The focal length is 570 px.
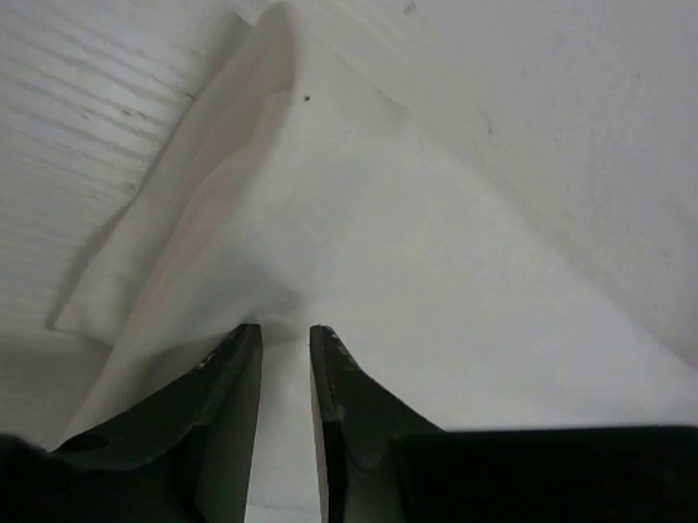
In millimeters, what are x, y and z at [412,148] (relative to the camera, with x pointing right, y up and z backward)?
(20, 35, -181)

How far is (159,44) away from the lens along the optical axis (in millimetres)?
125

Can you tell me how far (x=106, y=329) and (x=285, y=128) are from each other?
0.221 feet

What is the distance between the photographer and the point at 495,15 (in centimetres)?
19.8

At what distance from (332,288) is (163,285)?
0.179ft

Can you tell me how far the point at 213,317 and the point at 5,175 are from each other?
59mm

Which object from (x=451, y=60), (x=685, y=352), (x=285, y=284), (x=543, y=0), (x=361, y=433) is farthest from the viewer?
(x=685, y=352)

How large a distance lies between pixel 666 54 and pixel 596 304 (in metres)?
0.12

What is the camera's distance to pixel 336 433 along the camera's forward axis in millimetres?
87

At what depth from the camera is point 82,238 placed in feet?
0.40

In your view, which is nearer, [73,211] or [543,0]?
[73,211]

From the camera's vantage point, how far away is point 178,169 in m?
0.13

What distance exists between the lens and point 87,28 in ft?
0.38

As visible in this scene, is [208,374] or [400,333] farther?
[400,333]

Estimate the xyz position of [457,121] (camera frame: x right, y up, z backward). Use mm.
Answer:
(36, 47, -194)

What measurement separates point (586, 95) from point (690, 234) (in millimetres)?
146

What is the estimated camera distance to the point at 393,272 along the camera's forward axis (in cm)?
18.6

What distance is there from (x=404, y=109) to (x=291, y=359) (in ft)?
0.27

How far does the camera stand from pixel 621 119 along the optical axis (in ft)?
0.87

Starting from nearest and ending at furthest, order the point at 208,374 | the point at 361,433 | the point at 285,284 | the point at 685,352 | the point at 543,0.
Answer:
the point at 361,433
the point at 208,374
the point at 285,284
the point at 543,0
the point at 685,352

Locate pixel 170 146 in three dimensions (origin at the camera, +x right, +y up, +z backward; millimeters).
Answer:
(-42, 27, -131)

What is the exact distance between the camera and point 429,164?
0.19m
